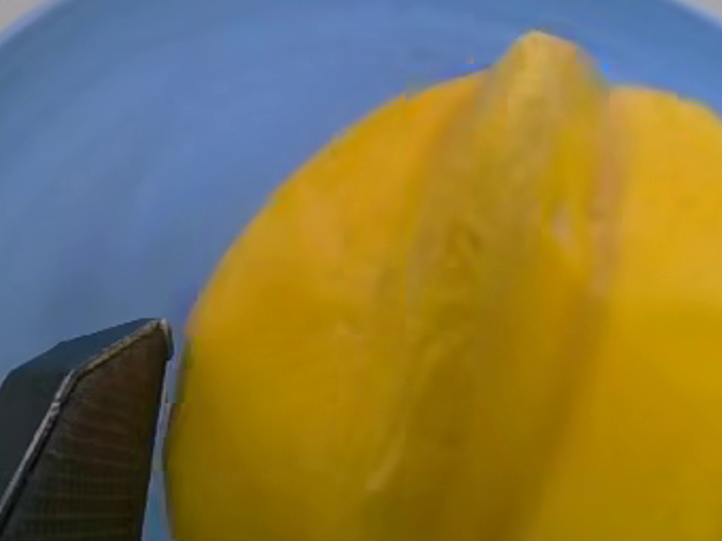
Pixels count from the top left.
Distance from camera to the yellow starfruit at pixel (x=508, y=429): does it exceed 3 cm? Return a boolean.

true

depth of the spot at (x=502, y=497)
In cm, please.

The spot at (x=502, y=497) sits about 6.8 cm away.

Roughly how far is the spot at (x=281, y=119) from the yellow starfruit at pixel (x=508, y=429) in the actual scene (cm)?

Approximately 12.7 cm.

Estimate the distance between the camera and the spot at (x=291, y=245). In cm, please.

About 8.4 cm from the camera.

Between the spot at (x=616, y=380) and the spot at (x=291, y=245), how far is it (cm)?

approx 3.4 cm

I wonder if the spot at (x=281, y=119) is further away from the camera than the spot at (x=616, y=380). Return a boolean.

true

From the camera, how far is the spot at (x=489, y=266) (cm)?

Around 7.0 cm.

